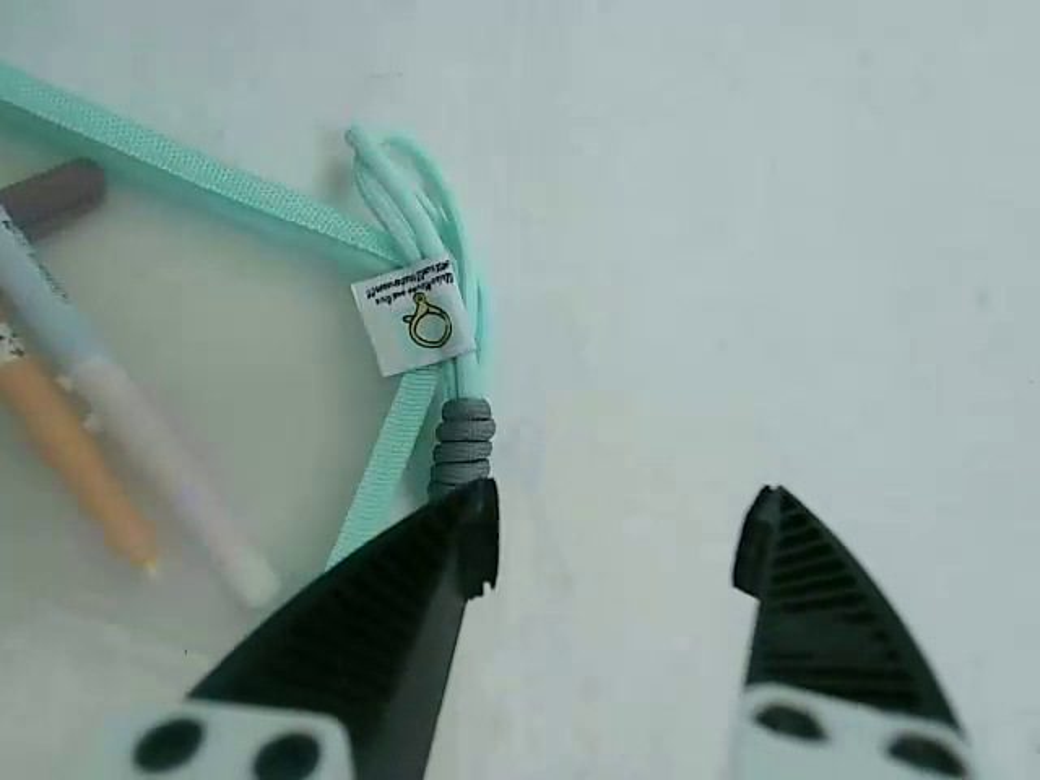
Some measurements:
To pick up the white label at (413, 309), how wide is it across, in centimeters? 3.0
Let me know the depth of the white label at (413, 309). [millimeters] 219
